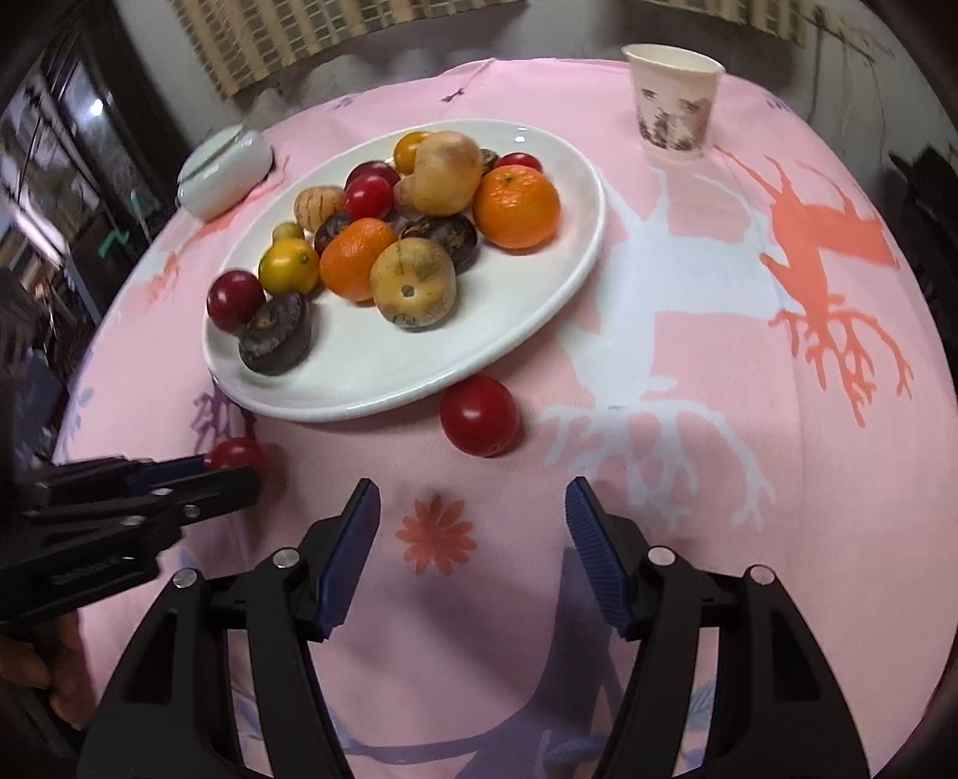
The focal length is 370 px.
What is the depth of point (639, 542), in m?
0.080
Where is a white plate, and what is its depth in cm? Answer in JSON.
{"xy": [364, 366], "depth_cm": 17.3}
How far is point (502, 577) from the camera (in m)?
0.127
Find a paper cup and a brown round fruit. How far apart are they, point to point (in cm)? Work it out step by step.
Paper cup: pixel (666, 120), depth ≈ 17.9 cm
Brown round fruit: pixel (414, 277), depth ≈ 14.9 cm
Gap across the image ≈ 21.3 cm
Depth gap = 17.9 − 14.9 = 3.0 cm
Straight-line distance = √(gap across the image² + depth gap²) = √(21.3² + 3.0²) = 21.5 cm
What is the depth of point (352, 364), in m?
0.176
